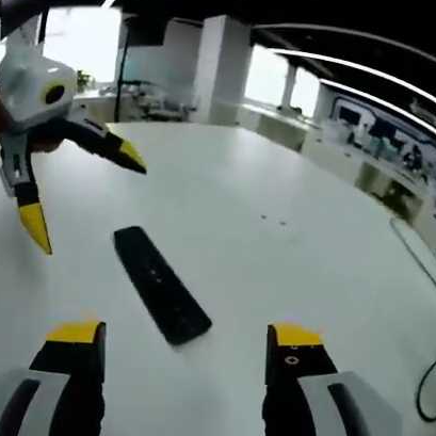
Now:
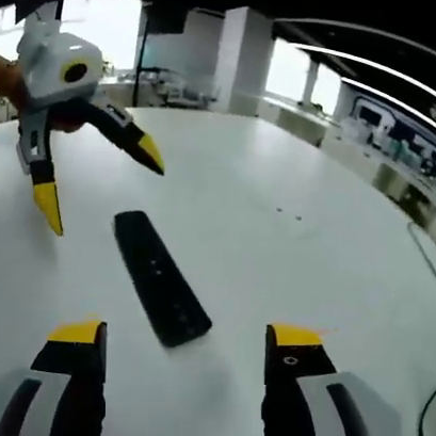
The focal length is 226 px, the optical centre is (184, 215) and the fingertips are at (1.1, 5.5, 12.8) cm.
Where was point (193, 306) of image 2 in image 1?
[193, 308]
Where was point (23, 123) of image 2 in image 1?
[5, 147]
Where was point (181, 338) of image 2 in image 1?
[183, 337]
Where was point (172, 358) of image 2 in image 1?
[173, 358]
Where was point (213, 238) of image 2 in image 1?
[205, 246]
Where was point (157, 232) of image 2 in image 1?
[154, 246]
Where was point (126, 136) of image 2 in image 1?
[106, 146]
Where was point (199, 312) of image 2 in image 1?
[199, 314]
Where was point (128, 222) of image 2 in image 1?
[127, 237]
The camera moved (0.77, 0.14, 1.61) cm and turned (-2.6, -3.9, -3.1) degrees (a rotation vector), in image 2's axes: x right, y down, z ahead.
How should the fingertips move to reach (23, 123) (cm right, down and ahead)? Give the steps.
In image 1: (5, 147)
Lens distortion: too large to triangulate
Depth ≈ 16.0 cm
Right of the camera ≈ -15.1 cm
Down from the camera ≈ -8.7 cm
From the fingertips = (right, down, depth) - fingertips = (-15.1, -8.7, 16.0) - (1.1, 5.5, 12.8) = (-16.2, -14.2, 3.2) cm
If I closed now, would that point be between the fingertips? no
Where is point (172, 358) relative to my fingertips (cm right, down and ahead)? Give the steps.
In image 1: (173, 358)
Lens distortion: too large to triangulate
Depth ≈ 13.8 cm
Right of the camera ≈ -0.9 cm
Down from the camera ≈ 10.3 cm
From the fingertips = (right, down, depth) - fingertips = (-0.9, 10.3, 13.8) - (1.1, 5.5, 12.8) = (-2.0, 4.8, 1.0) cm
If I closed now, would that point be between the fingertips? no
